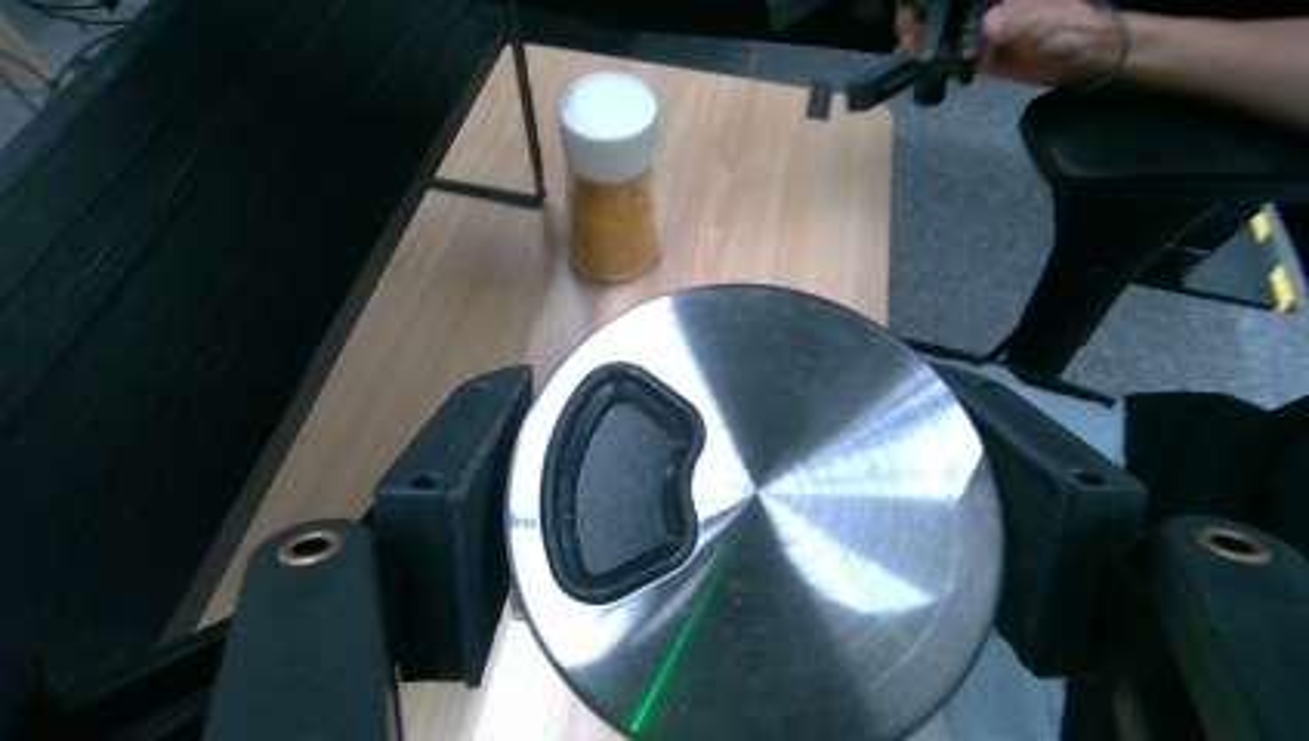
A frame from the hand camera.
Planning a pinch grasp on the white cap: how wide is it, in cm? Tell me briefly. Probably around 5.8 centimeters.
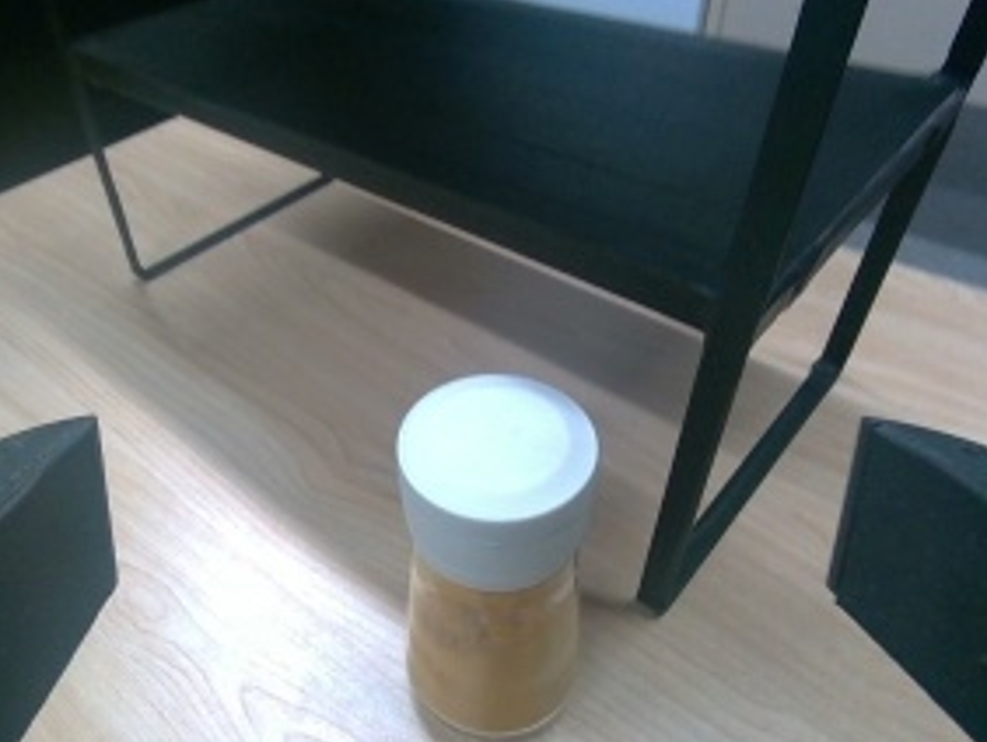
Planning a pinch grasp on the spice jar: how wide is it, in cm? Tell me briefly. Probably around 5.1 centimeters.
